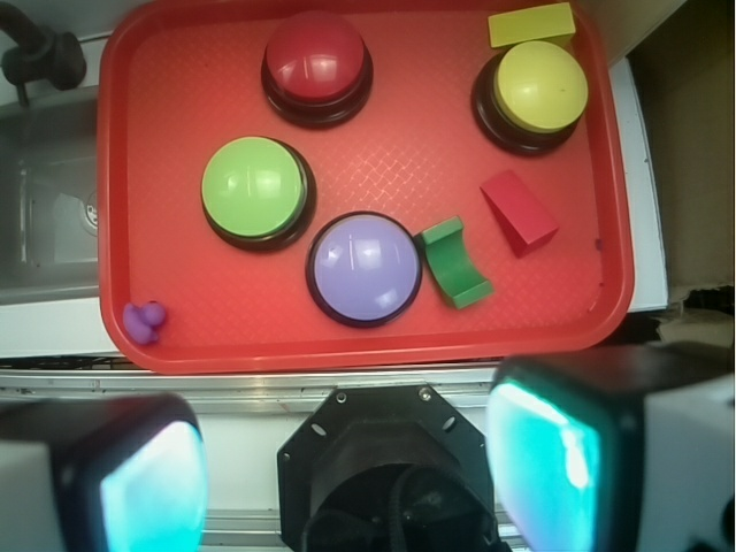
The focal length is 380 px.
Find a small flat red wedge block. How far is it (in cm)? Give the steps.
Location: (521, 212)
Opposite edges: (500, 173), (539, 245)
Apparent size = √((539 - 500)² + (245 - 173)²) = 82 px
Physical size ≈ 6.5 cm
Distance from the camera = focal length × physical size / apparent size = 380 × 6.5 / 82 = 30.1 cm
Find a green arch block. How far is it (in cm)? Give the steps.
Location: (454, 262)
Opposite edges: (436, 226), (472, 303)
Apparent size = √((472 - 436)² + (303 - 226)²) = 85 px
Physical size ≈ 6.2 cm
Distance from the camera = focal length × physical size / apparent size = 380 × 6.2 / 85 = 27.7 cm
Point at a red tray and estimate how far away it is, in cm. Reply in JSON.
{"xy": [404, 138], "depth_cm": 30.6}
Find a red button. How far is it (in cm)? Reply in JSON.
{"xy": [317, 59], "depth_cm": 27.3}
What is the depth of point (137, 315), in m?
0.298
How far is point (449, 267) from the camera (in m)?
0.292
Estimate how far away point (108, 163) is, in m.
0.304
